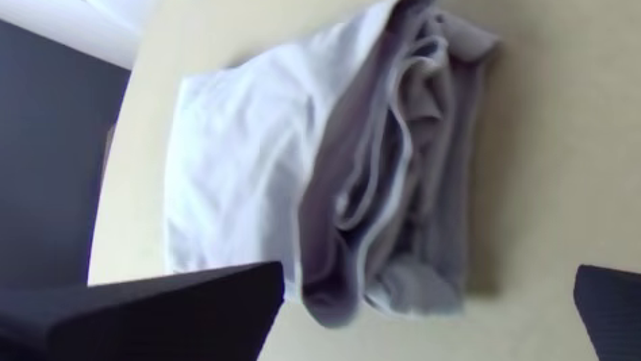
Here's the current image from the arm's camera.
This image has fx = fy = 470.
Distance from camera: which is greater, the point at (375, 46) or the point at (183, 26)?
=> The point at (183, 26)
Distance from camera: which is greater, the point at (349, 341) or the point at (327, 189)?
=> The point at (349, 341)
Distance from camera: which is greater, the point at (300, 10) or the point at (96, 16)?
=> The point at (96, 16)
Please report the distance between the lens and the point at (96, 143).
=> 156.7 centimetres
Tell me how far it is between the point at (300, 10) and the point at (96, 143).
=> 142.8 centimetres
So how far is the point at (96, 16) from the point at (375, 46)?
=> 95.4 centimetres
